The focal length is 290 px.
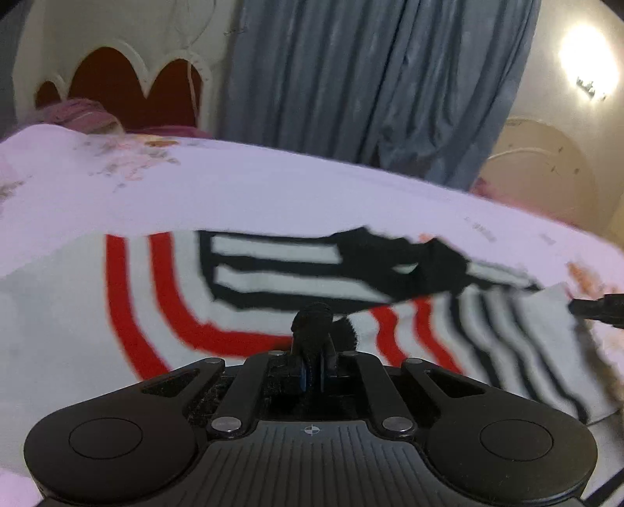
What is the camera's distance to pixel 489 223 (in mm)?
398

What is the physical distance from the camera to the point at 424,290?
234 mm

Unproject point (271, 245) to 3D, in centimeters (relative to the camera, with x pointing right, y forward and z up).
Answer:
(-3.2, 23.9, 1.9)

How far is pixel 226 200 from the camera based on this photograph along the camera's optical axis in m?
0.285

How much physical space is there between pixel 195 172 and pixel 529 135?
6.190 feet

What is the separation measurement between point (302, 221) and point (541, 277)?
1.085 ft

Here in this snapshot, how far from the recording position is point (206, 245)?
0.715 feet

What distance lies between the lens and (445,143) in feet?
3.937

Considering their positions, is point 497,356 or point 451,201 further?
point 451,201

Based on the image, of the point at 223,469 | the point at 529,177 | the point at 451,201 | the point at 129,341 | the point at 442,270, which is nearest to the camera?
the point at 223,469

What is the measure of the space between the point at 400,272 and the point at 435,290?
34mm

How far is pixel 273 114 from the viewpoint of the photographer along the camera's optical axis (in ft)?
4.169

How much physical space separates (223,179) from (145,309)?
20.6 centimetres

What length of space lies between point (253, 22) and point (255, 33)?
6.1 centimetres

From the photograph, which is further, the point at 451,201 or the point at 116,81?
the point at 116,81

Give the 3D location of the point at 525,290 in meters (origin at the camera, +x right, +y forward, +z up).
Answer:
(0.242, 0.266, -0.024)

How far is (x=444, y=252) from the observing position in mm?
288

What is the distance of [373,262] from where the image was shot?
0.817 feet

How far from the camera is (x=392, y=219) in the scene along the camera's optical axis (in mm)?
323

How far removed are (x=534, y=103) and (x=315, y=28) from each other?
52.30 inches

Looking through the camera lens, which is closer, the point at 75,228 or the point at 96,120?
the point at 75,228

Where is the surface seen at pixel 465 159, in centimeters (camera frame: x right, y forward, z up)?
(79.2, 128.3, 56.2)

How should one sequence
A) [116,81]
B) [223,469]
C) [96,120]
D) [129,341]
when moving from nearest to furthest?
[223,469], [129,341], [96,120], [116,81]
